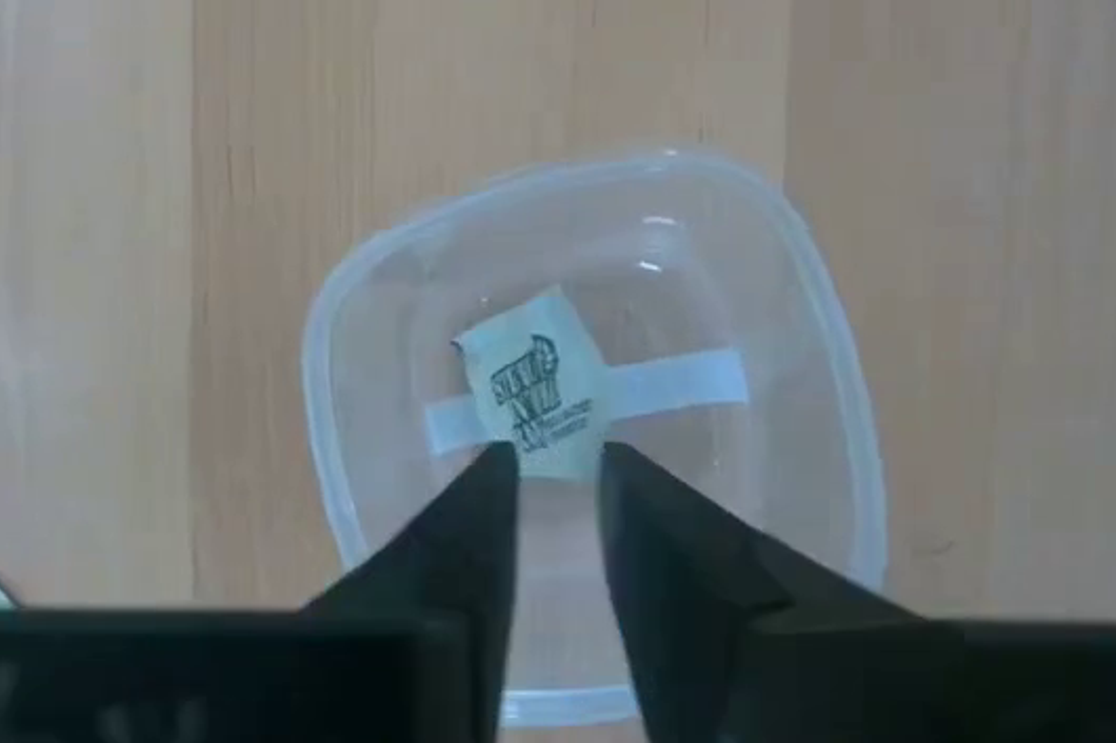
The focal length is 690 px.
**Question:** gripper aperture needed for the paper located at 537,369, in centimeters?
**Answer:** ~3.0 cm

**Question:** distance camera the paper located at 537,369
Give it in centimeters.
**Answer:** ~15.5 cm

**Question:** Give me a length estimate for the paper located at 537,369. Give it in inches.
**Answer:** ~1.7 in

